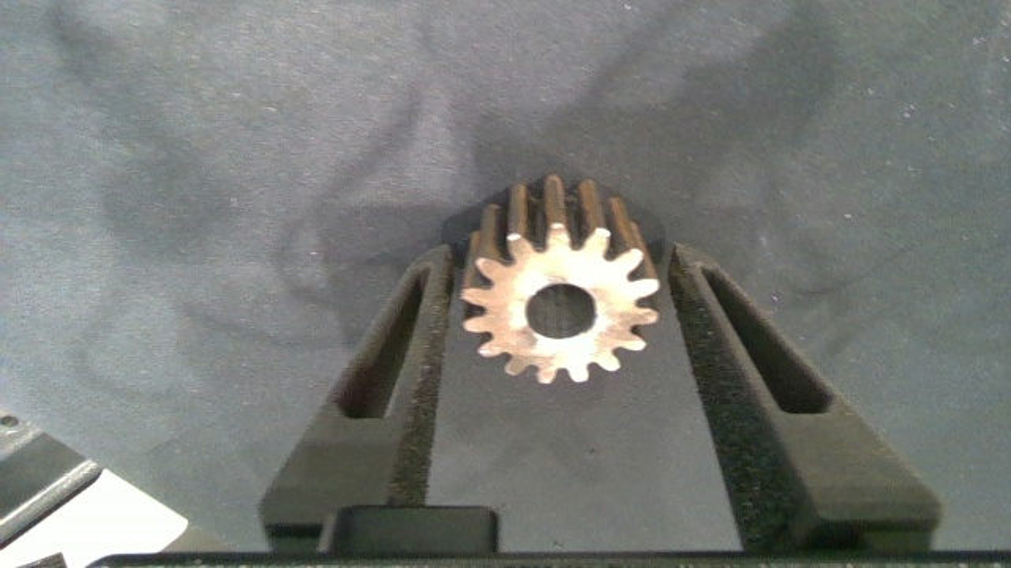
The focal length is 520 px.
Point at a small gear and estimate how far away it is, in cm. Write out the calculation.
Pixel: (580, 273)
Edges: (463, 279), (656, 279)
Span in pixels = 656 - 463 = 193 px
True span ~ 3.8 cm
Distance from the camera = focal length * true span / span in pixels = 520 * 3.8 / 193 = 10.2 cm
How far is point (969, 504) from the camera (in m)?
0.19
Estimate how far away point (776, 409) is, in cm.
7.6
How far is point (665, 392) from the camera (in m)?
0.16
